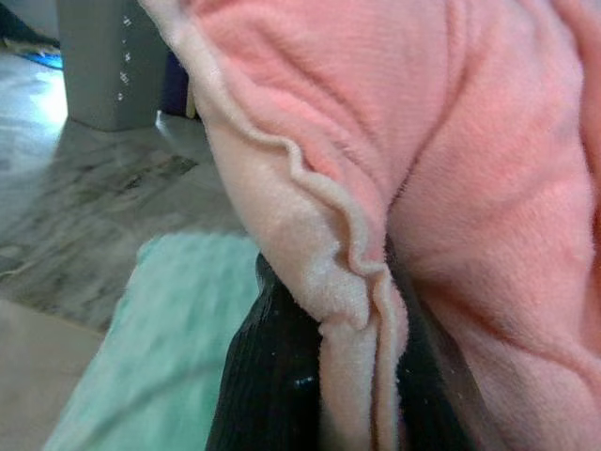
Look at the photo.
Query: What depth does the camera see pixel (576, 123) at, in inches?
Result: about 3.4 in
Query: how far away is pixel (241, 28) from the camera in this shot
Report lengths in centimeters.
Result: about 6.6 cm
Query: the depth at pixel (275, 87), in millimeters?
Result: about 66 mm
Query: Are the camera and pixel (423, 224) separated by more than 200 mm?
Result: no
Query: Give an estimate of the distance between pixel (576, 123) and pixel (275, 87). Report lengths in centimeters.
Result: about 7.0 cm
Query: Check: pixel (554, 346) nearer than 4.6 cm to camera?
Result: no
